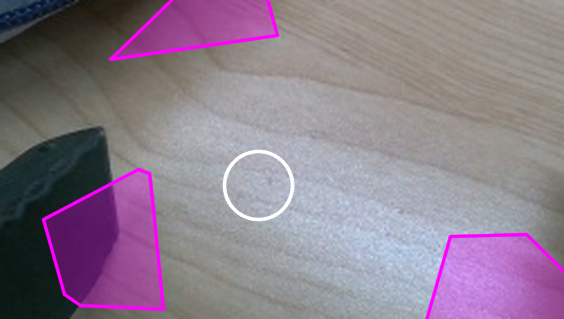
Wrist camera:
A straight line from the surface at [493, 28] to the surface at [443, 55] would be 15 mm long.
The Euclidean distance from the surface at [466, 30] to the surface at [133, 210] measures 85 mm.
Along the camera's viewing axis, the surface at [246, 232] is 98 mm out.
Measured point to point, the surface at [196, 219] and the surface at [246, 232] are 10 mm apart.
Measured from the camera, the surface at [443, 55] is 110 mm away.
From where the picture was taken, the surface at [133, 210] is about 101 mm away.
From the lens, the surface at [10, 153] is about 107 mm away.
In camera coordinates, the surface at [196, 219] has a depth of 99 mm.
